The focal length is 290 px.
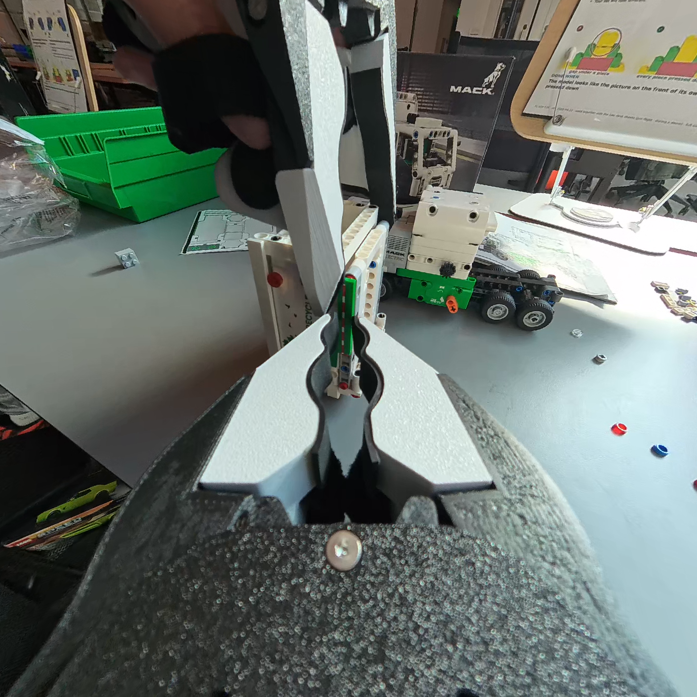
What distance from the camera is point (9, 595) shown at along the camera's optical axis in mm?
257

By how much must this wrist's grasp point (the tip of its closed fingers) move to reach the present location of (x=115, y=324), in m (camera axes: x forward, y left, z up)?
(0.112, 0.209, 0.006)

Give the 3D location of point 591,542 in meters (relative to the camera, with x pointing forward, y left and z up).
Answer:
(0.154, -0.128, -0.102)

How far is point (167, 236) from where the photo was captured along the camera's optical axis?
0.39m

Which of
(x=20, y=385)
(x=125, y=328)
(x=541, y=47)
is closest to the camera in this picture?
(x=20, y=385)

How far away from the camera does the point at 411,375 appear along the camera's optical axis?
0.10 m

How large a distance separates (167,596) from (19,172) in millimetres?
564

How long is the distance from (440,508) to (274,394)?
53mm

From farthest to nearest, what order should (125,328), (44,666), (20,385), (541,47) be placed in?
(541,47) → (125,328) → (20,385) → (44,666)

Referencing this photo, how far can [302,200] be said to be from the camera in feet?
0.34

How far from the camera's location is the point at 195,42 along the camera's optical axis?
3.62 inches

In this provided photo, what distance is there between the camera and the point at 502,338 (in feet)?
0.90

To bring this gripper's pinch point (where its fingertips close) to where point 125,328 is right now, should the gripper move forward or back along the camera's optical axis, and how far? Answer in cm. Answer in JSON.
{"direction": "forward", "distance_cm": 10.9}

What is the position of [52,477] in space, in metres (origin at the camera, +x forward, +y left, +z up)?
(0.210, 0.212, -0.093)

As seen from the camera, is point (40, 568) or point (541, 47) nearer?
point (541, 47)

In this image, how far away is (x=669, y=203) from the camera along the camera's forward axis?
9.021 feet

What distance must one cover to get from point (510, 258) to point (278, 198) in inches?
13.18

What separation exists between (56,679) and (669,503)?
0.876ft

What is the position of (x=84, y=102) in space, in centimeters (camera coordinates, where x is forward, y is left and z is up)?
(79.5, 71.9, 67.0)

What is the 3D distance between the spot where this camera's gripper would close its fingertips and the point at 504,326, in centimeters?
20.2

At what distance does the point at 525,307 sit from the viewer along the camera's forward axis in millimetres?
267

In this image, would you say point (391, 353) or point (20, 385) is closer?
point (391, 353)

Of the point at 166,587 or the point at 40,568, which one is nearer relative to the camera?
the point at 166,587

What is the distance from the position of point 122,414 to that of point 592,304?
0.45 meters

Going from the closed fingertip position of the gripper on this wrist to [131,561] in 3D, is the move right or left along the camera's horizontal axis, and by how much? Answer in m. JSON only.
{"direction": "left", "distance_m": 0.038}

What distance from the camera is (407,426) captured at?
0.253ft

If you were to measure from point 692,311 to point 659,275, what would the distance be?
8.8 cm
